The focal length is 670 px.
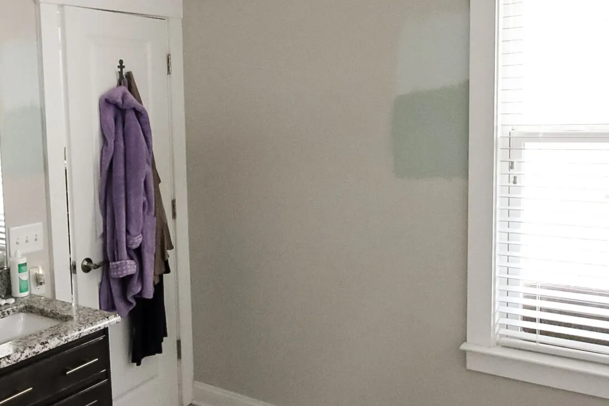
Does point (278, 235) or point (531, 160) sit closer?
point (531, 160)

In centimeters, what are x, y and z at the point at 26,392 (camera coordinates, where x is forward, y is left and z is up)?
(201, 87, -60)

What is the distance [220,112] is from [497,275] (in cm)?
145

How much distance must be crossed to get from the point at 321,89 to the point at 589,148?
107 cm

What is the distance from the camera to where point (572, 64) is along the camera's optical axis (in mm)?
2586

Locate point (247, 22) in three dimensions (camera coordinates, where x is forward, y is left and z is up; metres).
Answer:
(3.18, 0.28, 0.87)

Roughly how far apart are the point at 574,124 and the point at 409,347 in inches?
43.6

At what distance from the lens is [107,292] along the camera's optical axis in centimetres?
299

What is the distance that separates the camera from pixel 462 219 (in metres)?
2.83

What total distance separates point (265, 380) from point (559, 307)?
1426 millimetres

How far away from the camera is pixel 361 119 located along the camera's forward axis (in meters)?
2.96

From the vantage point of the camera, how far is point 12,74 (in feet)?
8.21

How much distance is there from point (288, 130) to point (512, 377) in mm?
1361

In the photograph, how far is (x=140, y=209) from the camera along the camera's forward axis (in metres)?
2.98

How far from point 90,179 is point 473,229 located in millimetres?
1623

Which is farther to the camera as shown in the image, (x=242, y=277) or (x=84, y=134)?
(x=242, y=277)

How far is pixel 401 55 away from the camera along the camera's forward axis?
9.32 feet

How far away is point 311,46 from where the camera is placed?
304 centimetres

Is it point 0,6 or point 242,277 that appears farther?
point 242,277

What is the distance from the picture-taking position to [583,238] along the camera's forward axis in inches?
104

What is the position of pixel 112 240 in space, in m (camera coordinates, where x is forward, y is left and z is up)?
(2.94, 0.87, -0.17)
